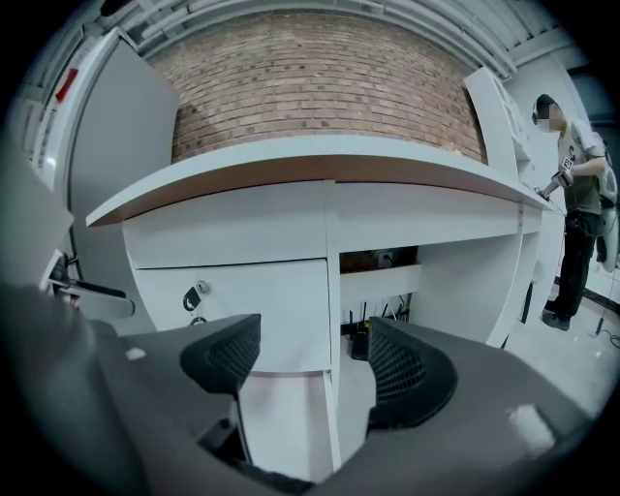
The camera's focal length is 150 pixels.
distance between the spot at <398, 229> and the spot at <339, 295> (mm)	105
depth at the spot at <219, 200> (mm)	130
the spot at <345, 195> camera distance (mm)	148
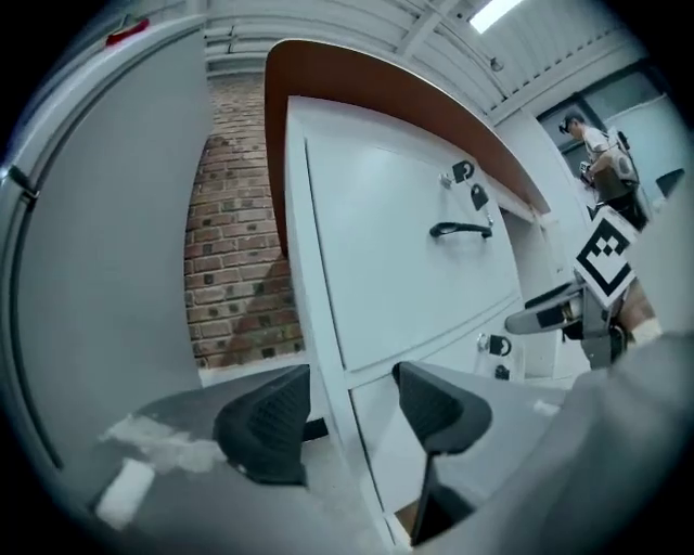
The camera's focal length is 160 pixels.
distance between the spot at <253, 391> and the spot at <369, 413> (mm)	74
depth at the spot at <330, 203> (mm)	101
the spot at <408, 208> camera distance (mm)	125
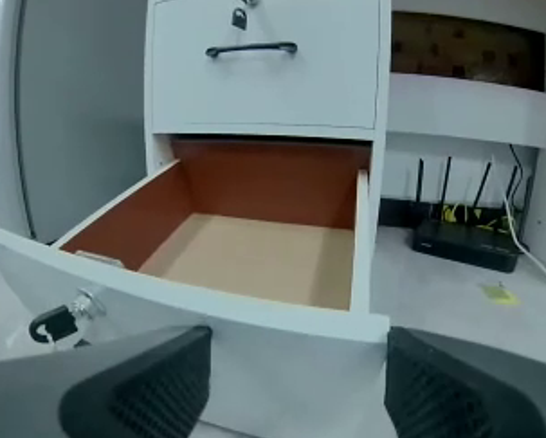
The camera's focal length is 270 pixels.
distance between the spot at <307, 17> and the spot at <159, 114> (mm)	230
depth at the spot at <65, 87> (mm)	517
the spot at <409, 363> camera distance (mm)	74
